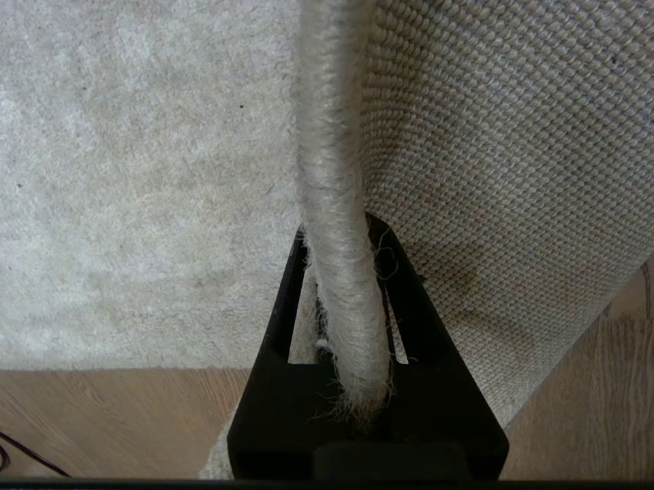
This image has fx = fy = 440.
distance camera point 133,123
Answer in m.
0.259 m

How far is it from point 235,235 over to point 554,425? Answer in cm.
34.7 cm

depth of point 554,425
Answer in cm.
42.0 cm

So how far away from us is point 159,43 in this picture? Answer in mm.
228 mm

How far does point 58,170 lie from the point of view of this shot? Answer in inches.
11.4 in

